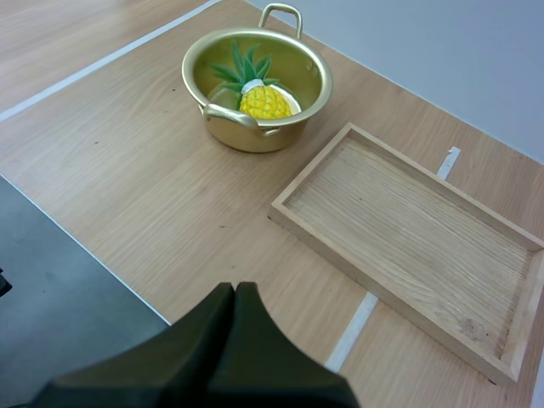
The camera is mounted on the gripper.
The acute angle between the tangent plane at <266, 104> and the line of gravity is 77°.
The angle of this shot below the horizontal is 58°.
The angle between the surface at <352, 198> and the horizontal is 0°.
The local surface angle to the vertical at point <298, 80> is 13°.
